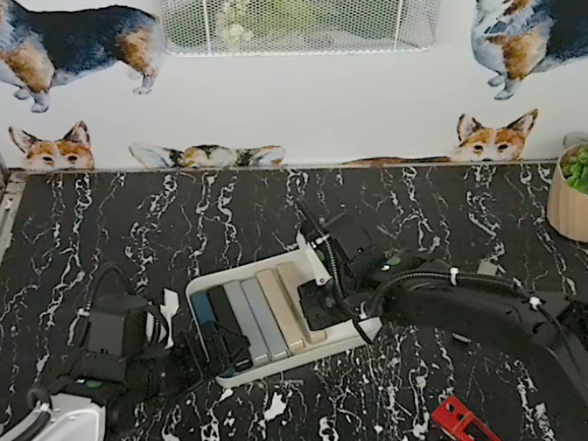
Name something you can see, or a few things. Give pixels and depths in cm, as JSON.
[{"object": "red tool", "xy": [451, 416], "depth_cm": 91.3}]
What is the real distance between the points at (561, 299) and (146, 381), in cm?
45.5
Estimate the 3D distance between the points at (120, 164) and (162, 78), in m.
0.230
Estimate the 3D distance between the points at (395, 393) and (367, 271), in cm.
26.5
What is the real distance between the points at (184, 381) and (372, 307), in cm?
25.2
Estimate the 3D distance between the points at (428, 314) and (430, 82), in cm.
60.7
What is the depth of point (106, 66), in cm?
109.8
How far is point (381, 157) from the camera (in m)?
1.282
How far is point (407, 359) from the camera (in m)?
0.987
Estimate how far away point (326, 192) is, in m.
1.209
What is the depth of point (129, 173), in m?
1.244
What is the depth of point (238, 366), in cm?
95.4
